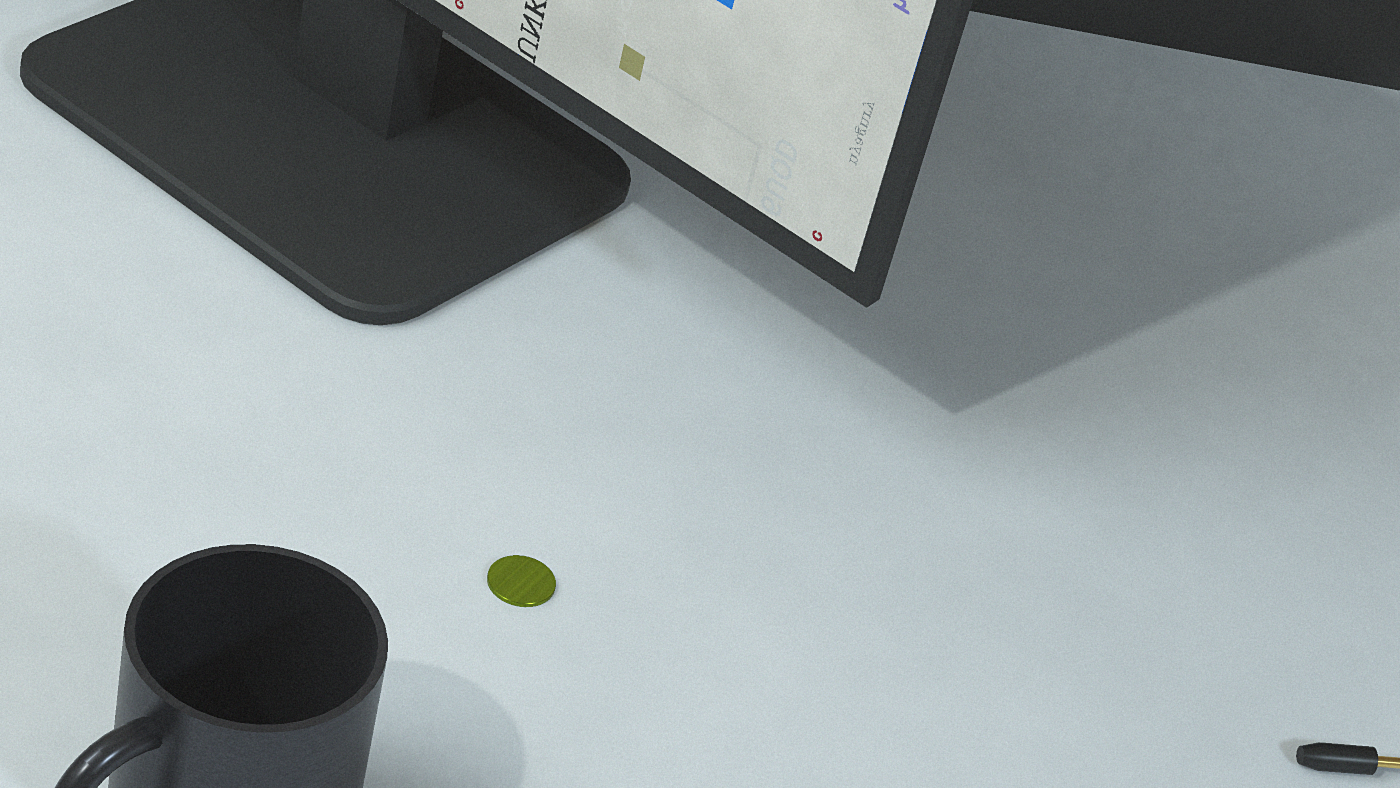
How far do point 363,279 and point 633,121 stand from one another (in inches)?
4.95

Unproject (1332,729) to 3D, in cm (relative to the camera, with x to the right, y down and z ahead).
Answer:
(23.0, 12.2, 99.7)

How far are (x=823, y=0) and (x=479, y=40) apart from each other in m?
0.174

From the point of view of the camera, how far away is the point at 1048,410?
1.107 m

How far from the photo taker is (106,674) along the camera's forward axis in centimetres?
89.6

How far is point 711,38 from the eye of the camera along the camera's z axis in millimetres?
988

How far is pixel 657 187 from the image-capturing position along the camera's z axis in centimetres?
117.1

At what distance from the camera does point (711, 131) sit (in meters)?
1.006

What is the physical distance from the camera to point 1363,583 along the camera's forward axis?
3.491ft

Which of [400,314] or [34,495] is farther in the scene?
[400,314]

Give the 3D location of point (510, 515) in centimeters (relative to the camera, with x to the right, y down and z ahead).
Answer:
(-6.9, 4.4, 99.4)

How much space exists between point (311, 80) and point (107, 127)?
9.2cm

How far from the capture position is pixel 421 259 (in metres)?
1.082

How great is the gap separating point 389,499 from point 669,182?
9.76 inches

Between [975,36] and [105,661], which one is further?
[975,36]

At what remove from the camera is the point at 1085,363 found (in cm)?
113.7

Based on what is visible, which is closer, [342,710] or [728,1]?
[342,710]
